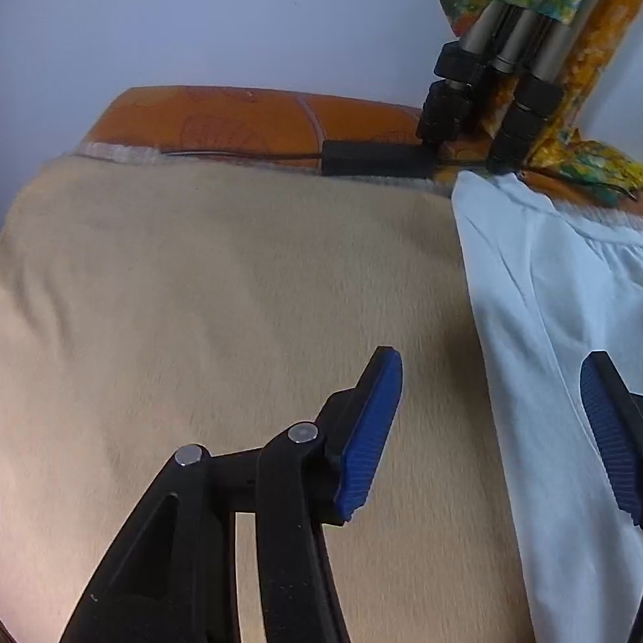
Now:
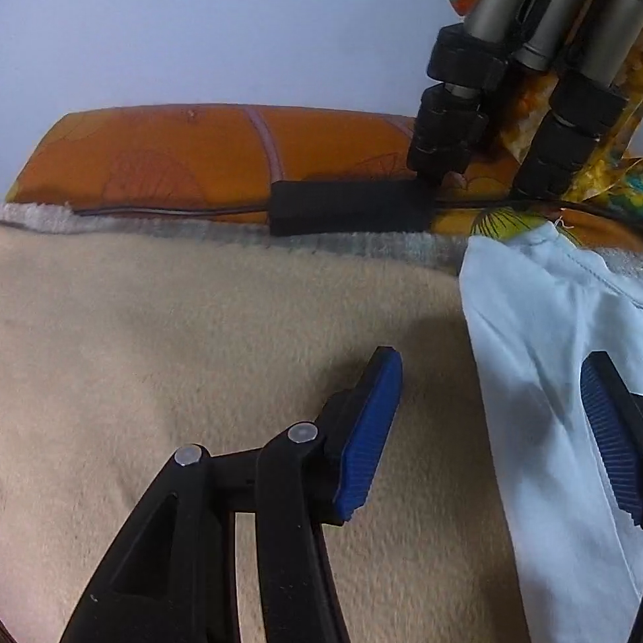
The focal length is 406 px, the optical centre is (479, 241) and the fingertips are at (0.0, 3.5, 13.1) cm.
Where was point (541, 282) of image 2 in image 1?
[505, 204]
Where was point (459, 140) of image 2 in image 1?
[452, 117]
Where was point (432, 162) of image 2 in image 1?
[433, 133]
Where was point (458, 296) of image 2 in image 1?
[451, 208]
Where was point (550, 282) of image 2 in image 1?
[511, 205]
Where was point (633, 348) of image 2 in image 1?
[570, 254]
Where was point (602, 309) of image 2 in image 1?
[547, 225]
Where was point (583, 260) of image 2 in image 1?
[535, 198]
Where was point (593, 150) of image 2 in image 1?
[544, 126]
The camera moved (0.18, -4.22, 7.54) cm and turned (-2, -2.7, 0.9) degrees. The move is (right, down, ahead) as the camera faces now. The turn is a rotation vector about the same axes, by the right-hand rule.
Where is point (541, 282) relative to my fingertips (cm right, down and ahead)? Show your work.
Match in image 1: (505, 204)
Lens distortion: small
With the camera's turn undone = (505, 204) rotated by (2, 2.7, -0.9) degrees = (524, 189)
Disparity in y = 189 - 282 = -93 px
Pixels from centre = 189 - 241 = -52 px
Depth = (focal length * move down - pixels from centre * move ahead) / disparity = (406 * (-4.22) - (-52) * 7.54) / (-93) = (-1713.32 - (-392.08)) / (-93) = -1321.24 / (-93) = 14.2 cm
Right of the camera = (x - centre x) * depth / focal length = (541 - 479) * 14.2 / 406 = 2.2 cm
Down from the camera = (y - centre y) * depth / focal length = (282 - 241) * 14.2 / 406 = 1.4 cm
Offset = (right, down, depth) - fingertips = (2.2, 1.4, 14.2) - (0.0, 3.5, 13.1) = (2.2, -2.1, 1.1) cm
Between the fingers? no
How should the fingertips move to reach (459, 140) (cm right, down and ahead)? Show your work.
Match in image 1: (452, 117)
Lens distortion: too large to triangulate
Depth: about 16.4 cm
Right of the camera = (x - centre x) * depth / focal length = (459 - 479) * 16.4 / 406 = -0.8 cm
Down from the camera = (y - centre y) * depth / focal length = (140 - 241) * 16.4 / 406 = -4.1 cm
Offset = (right, down, depth) - fingertips = (-0.8, -4.1, 16.4) - (0.0, 3.5, 13.1) = (-0.8, -7.6, 3.3) cm
Between the fingers? no
